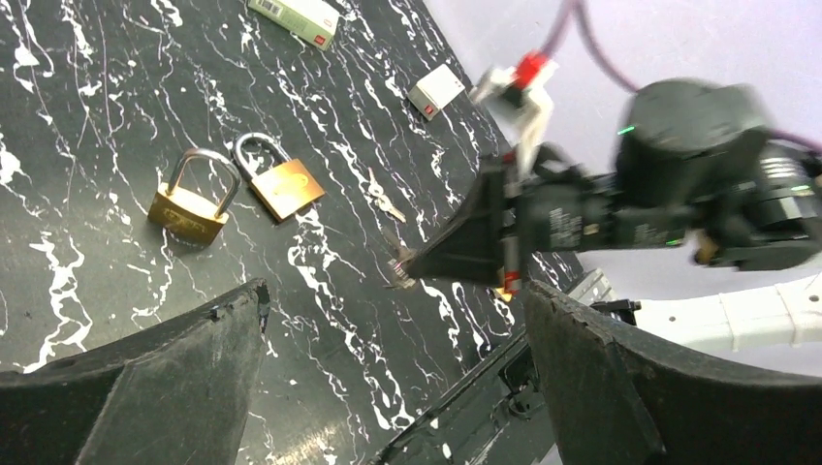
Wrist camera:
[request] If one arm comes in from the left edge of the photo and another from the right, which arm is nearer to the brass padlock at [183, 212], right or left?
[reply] left
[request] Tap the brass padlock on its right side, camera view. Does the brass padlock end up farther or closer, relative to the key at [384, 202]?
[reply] farther
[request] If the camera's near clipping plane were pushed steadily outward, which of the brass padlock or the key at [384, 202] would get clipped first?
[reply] the brass padlock
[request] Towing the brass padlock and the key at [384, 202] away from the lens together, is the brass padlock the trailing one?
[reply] yes
